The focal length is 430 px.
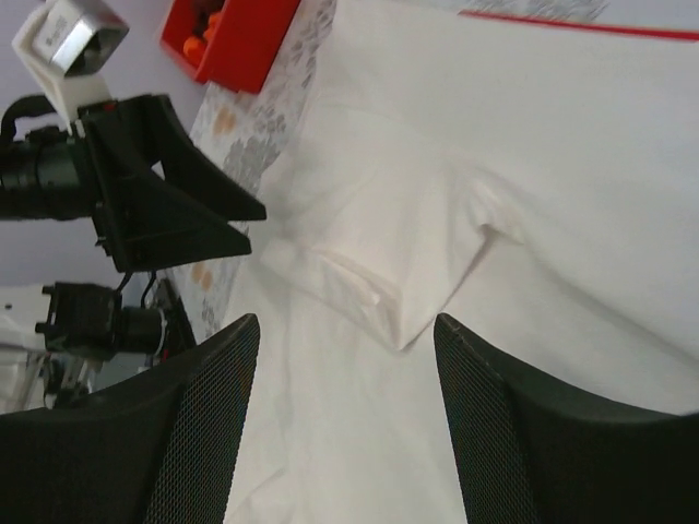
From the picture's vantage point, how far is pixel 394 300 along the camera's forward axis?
29.0cm

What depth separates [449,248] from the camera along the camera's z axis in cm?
26.3

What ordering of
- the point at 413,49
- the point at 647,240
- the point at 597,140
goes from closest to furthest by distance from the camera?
the point at 647,240
the point at 597,140
the point at 413,49

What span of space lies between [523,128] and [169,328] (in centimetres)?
49.8

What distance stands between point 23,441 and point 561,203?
8.98 inches

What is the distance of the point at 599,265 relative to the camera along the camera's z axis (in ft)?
0.646

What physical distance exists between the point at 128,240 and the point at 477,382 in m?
0.248

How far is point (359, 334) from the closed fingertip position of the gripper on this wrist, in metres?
0.162

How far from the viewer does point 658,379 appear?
0.172 m

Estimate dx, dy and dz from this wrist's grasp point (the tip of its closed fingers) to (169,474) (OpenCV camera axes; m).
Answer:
(-0.032, 0.019, -0.071)

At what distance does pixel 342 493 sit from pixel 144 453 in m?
0.254

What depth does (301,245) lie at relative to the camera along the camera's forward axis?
1.270 ft

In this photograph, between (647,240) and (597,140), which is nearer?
(647,240)

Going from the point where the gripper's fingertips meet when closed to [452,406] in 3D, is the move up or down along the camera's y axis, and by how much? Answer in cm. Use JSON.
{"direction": "down", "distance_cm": 2.1}

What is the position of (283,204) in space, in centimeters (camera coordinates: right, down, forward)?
(-6.6, -6.2, 42.7)

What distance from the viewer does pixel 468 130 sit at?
10.70 inches

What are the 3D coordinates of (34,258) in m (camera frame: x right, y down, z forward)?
(-0.561, -0.015, 0.754)

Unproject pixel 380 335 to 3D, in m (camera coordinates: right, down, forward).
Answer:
(0.021, 0.047, 0.292)

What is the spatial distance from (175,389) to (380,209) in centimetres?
25.1

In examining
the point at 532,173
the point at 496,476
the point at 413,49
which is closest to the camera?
the point at 496,476

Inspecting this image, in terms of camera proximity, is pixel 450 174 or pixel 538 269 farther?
pixel 450 174

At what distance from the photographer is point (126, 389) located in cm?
8.3

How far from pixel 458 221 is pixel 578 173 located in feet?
0.234

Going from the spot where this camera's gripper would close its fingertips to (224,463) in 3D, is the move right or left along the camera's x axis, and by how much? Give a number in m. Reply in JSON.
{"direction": "left", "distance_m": 0.031}

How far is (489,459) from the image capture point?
0.092 meters

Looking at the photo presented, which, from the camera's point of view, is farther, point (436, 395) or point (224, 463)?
point (436, 395)

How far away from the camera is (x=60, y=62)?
0.248 meters
